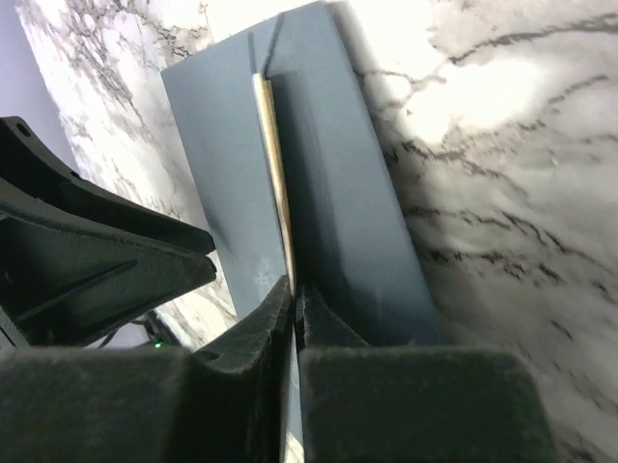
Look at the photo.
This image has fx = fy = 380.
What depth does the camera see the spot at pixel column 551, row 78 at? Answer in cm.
About 6.2 cm from the camera.
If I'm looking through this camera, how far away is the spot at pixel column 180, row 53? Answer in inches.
The depth is 6.4 in.
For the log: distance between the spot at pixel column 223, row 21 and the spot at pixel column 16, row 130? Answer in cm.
Looks like 12.8 cm.
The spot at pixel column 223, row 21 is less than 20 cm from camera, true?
Yes
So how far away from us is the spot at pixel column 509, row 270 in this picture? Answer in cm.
About 8.2 cm from the camera.
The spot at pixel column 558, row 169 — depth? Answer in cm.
Looks like 6.7 cm.
